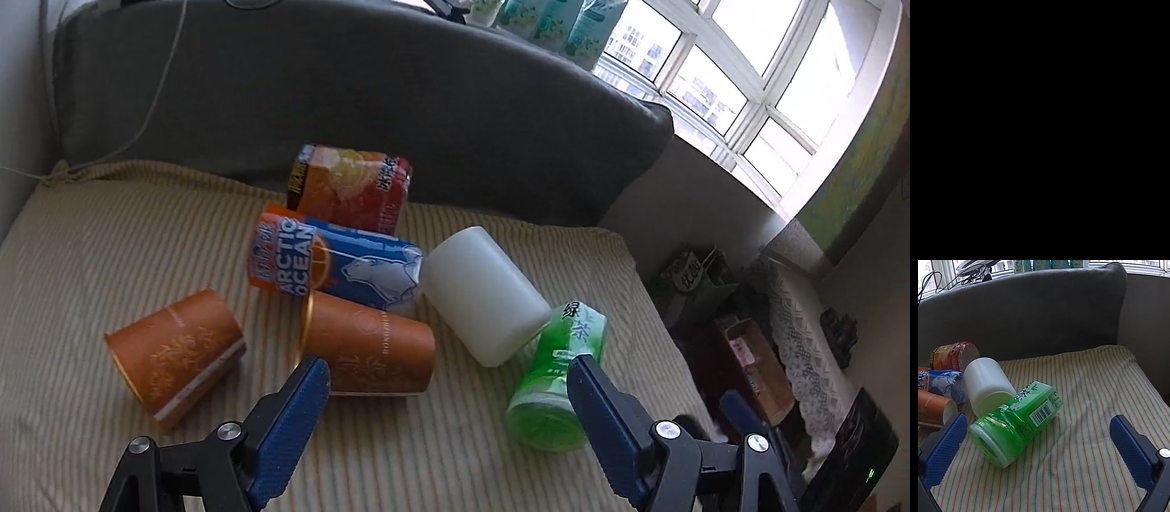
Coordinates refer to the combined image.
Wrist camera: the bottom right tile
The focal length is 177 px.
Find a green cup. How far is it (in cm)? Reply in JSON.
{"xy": [1016, 419], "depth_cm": 18.6}
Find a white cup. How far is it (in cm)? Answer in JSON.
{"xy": [987, 385], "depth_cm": 22.9}
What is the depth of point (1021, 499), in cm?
14.8
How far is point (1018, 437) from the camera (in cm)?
17.9
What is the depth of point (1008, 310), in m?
0.392
